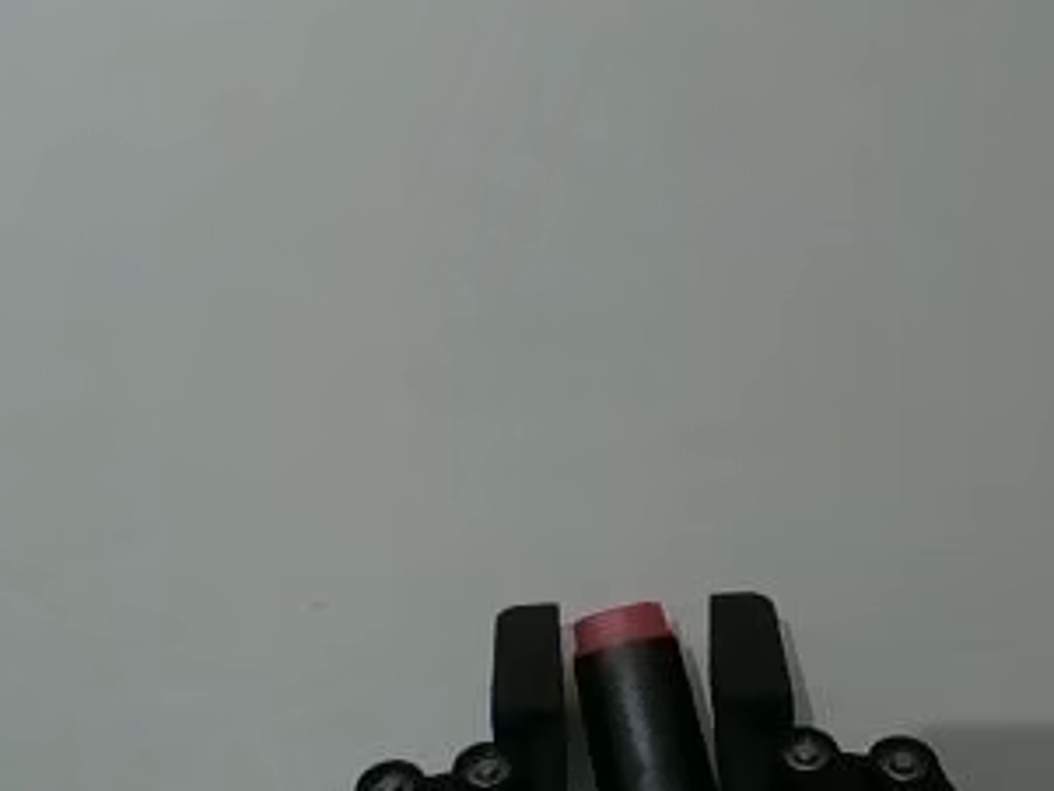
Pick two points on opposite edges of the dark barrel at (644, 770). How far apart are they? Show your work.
True size ≈ 1.2 cm
Opposite edges: (596, 779), (706, 759)
Size in the image = √((706 − 596)² + (779 − 759)²) = 112 px
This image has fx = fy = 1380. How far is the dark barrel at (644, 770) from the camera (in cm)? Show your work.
Distance = focal length × true size ÷ size in the image = 1380 × 1.2 ÷ 112 = 14.8 cm
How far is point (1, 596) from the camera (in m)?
0.186
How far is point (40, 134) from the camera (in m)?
0.235
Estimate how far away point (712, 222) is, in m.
0.225
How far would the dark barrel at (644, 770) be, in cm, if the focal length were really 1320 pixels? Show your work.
Distance = focal length × true size ÷ size in the image = 1320 × 1.2 ÷ 112 = 14.1 cm
